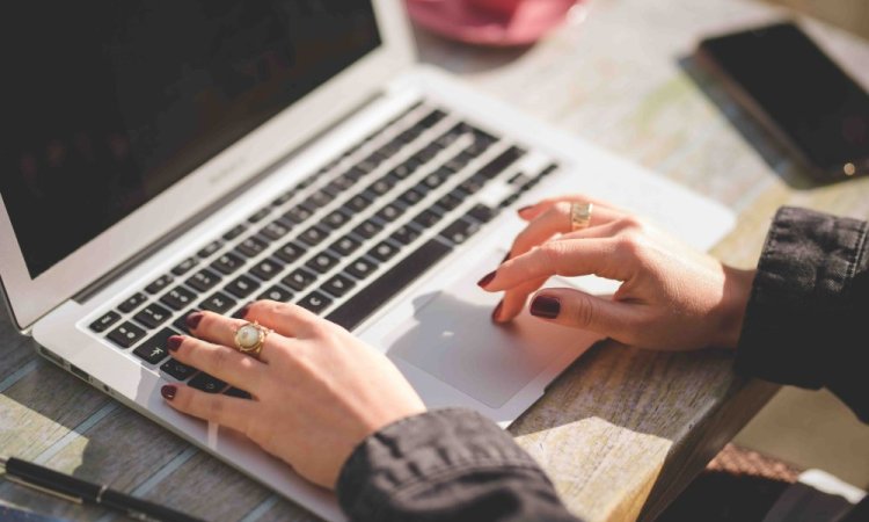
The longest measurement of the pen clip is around 3.6 cm.
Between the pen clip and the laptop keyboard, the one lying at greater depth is the laptop keyboard.
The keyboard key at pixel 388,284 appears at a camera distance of 75.4 cm.
